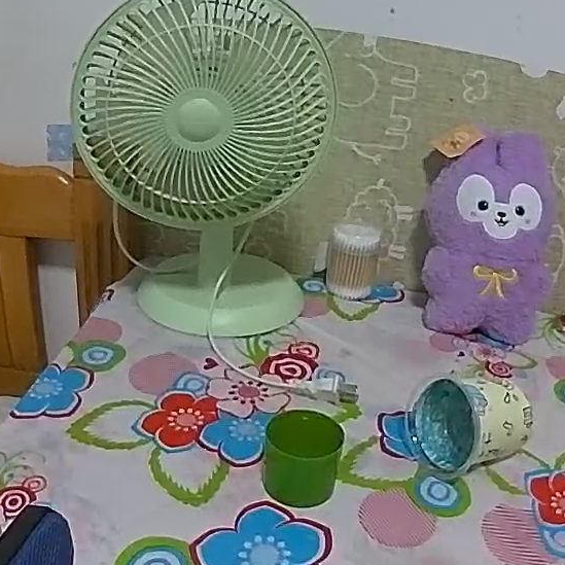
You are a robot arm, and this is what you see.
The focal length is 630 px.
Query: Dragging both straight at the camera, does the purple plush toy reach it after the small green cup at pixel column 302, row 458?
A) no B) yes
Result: B
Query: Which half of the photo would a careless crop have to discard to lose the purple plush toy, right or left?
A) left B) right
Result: B
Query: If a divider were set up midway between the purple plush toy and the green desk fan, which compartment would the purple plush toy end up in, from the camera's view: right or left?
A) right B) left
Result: A
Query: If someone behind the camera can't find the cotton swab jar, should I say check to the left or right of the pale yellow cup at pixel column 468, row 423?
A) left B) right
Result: A
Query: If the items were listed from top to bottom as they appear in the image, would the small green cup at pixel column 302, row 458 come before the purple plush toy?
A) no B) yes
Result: A
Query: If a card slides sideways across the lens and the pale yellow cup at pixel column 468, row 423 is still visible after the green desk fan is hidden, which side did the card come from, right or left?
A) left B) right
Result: A
